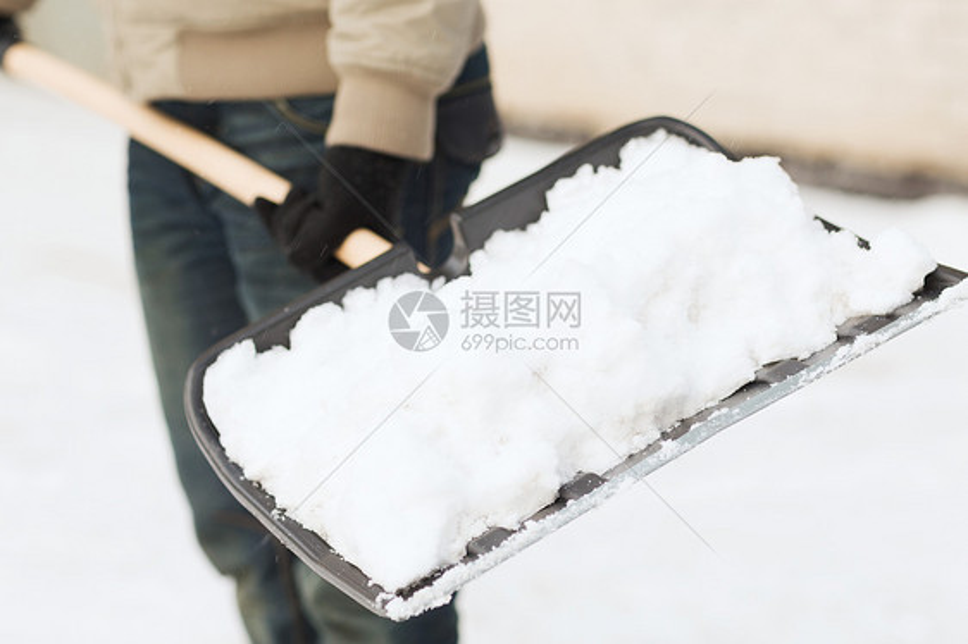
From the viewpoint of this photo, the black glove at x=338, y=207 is 141.2 centimetres away.
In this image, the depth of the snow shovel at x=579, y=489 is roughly 117.7 centimetres.
